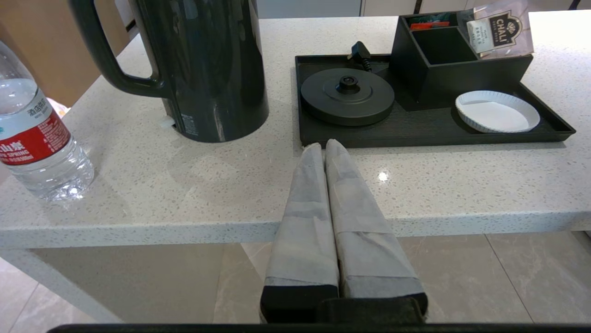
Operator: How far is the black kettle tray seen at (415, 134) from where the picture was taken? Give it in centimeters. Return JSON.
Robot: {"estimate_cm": 41.0}
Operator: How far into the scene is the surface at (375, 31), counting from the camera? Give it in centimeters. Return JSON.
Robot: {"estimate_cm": 64.5}
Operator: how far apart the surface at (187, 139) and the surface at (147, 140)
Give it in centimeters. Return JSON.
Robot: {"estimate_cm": 5.5}
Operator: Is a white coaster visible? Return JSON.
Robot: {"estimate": true}
